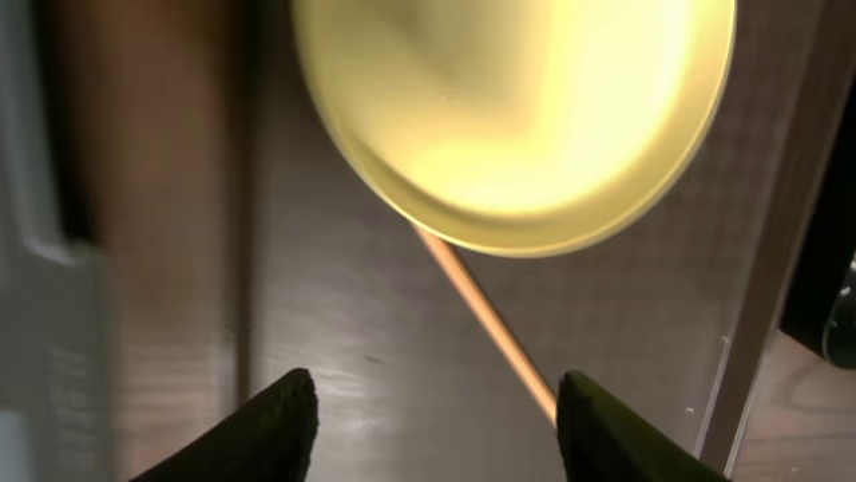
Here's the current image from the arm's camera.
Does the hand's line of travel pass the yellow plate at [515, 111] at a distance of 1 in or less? No
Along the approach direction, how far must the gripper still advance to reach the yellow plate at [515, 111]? 13.0 cm or so.
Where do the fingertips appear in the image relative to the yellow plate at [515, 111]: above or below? The fingertips appear below the yellow plate at [515, 111] in the image.
